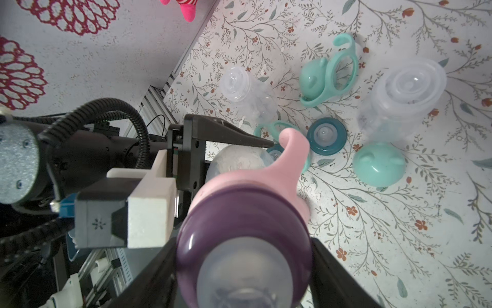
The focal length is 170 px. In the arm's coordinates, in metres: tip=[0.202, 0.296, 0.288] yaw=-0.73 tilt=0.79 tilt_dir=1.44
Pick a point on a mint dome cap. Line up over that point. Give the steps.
Mint dome cap: at (379, 166)
Where the gripper would land: (245, 249)
Offset right in the picture ≈ 0.097 m
Offset up in the picture ≈ 0.056 m
Picture right, in the arm's axes = (cos(yaw), sin(yaw)) = (cos(-0.73), sin(-0.73)) = (0.745, -0.667)
Picture up, in the arm's axes = (-sin(yaw), cos(yaw)) = (0.667, 0.745)
Move = offset right × picture right + offset up × picture up = 0.097 × (0.745, -0.667) + 0.056 × (0.667, 0.745) = (0.110, -0.023) m
New position = tip + move = (0.202, 0.296) + (0.110, -0.023) = (0.312, 0.273) m
Distance to move = √(0.110² + (-0.023)²) = 0.112 m
Lined up already (within 0.02 m)? 0.112 ≥ 0.02, so no
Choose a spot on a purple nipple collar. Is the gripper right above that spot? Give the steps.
Purple nipple collar: at (240, 221)
Where the gripper would land: (245, 249)
Offset right in the picture ≈ 0.010 m (measured in the arm's xy plane; from this camera angle, the point appears left of the landing spot)
Offset up in the picture ≈ 0.019 m
Picture right, in the arm's axes = (cos(yaw), sin(yaw)) = (cos(-0.73), sin(-0.73)) = (0.745, -0.667)
Picture up, in the arm's axes = (-sin(yaw), cos(yaw)) = (0.667, 0.745)
Move = offset right × picture right + offset up × picture up = 0.010 × (0.745, -0.667) + 0.019 × (0.667, 0.745) = (0.020, 0.007) m
New position = tip + move = (0.202, 0.296) + (0.020, 0.007) = (0.222, 0.303) m
Distance to move = √(0.020² + 0.007²) = 0.021 m
Lined up (within 0.02 m)? 0.021 ≥ 0.02, so no
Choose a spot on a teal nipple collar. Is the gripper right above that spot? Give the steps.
Teal nipple collar: at (326, 136)
Where the gripper would land: (245, 249)
Offset right in the picture ≈ 0.027 m
Offset up in the picture ≈ 0.109 m
Picture right, in the arm's axes = (cos(yaw), sin(yaw)) = (cos(-0.73), sin(-0.73)) = (0.745, -0.667)
Picture up, in the arm's axes = (-sin(yaw), cos(yaw)) = (0.667, 0.745)
Move = offset right × picture right + offset up × picture up = 0.027 × (0.745, -0.667) + 0.109 × (0.667, 0.745) = (0.093, 0.063) m
New position = tip + move = (0.202, 0.296) + (0.093, 0.063) = (0.295, 0.359) m
Distance to move = √(0.093² + 0.063²) = 0.112 m
Lined up (within 0.02 m)? 0.112 ≥ 0.02, so no
